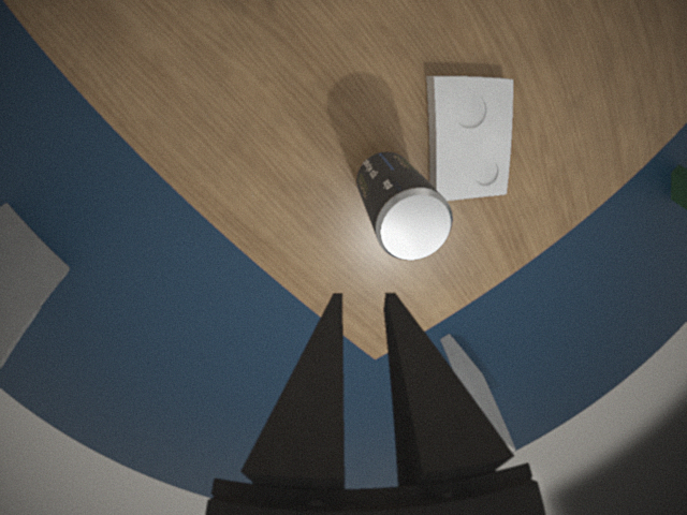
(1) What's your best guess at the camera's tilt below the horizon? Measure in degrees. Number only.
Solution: 56
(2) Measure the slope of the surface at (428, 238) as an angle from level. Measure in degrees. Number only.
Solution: 0
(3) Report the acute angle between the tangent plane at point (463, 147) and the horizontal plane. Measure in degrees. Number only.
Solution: 0
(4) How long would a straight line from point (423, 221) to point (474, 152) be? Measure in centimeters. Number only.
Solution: 14.1
